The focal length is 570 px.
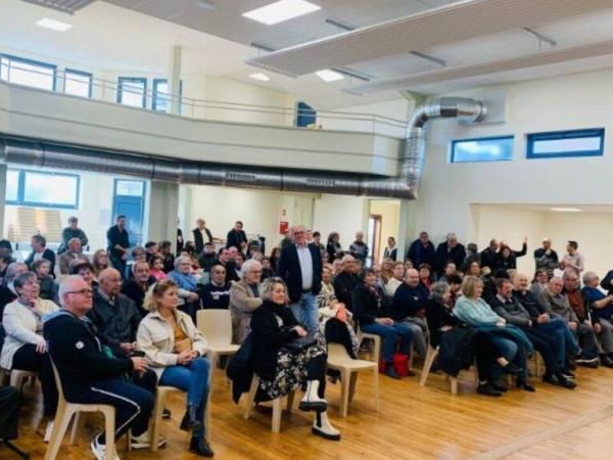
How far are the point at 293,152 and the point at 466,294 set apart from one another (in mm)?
6097

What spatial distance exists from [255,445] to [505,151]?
336 inches

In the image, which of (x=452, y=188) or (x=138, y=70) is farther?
(x=138, y=70)

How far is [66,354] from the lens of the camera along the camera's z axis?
2969 millimetres

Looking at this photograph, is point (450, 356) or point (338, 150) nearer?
point (450, 356)

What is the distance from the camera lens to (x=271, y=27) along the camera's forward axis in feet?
26.8

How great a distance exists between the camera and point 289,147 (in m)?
10.9

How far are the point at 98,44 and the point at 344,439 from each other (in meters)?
10.3

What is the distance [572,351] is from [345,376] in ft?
10.6

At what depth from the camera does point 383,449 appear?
3808 mm

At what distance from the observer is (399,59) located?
976 cm

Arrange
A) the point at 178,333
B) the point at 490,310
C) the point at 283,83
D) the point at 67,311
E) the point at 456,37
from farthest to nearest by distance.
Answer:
1. the point at 283,83
2. the point at 456,37
3. the point at 490,310
4. the point at 178,333
5. the point at 67,311

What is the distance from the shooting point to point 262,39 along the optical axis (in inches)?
343

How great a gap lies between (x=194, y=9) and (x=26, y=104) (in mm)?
3219

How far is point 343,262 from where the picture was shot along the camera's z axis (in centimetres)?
642

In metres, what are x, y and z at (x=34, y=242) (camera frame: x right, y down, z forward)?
(-3.34, 0.16, 6.94)

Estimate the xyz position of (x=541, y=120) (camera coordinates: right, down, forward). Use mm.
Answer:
(4166, -1943, 10093)

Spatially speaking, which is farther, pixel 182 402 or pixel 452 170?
pixel 452 170

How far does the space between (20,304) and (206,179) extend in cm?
707

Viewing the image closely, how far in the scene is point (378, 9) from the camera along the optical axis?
7.53 m

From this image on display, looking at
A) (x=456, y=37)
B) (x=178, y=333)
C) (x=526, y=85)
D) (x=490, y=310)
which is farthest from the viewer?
(x=526, y=85)

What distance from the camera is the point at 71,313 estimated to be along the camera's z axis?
3.09 meters

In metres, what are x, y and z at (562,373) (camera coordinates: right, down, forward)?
(2.64, 1.48, 5.88)
